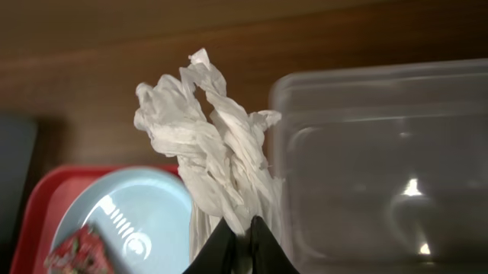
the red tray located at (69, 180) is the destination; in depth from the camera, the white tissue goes farther
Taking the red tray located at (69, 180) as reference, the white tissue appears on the right side in the photo.
